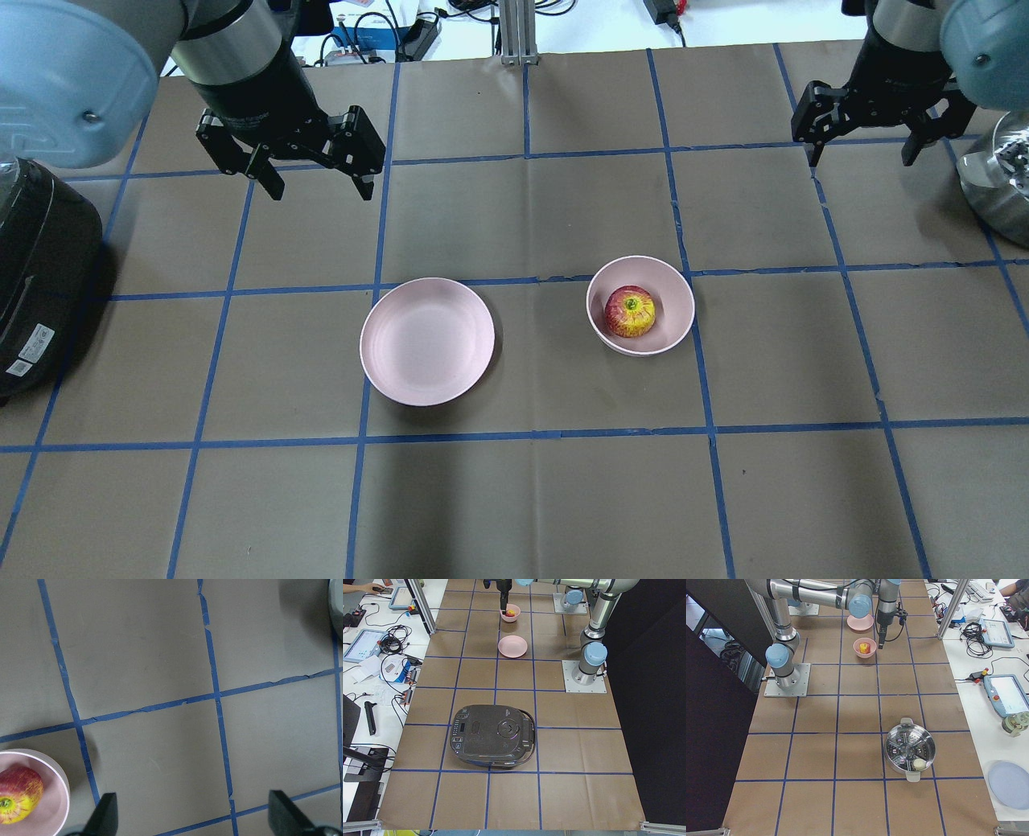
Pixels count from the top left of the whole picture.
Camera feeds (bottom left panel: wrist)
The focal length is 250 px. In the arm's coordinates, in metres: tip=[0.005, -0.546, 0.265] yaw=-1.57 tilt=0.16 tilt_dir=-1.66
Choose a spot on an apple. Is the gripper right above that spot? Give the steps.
Apple: at (18, 794)
Where the gripper would land: (155, 726)
Offset right in the image ≈ -0.192 m
Offset up in the image ≈ -0.072 m
Image right, in the arm's axes = (cos(yaw), sin(yaw)) = (cos(-1.57), sin(-1.57)) = (0.001, -1.000)
Image up, in the arm's axes = (-sin(yaw), cos(yaw)) = (1.000, 0.001)
Move = offset right × image right + offset up × image up = -0.192 × (0.001, -1.000) + (-0.072) × (1.000, 0.001) = (-0.072, 0.192) m
Goal = tip + move = (0.005, -0.546) + (-0.072, 0.192) = (-0.067, -0.354) m
Distance to move = √((-0.072)² + 0.192²) = 0.205 m
Lined up (within 0.02 m)? 0.205 ≥ 0.02, so no
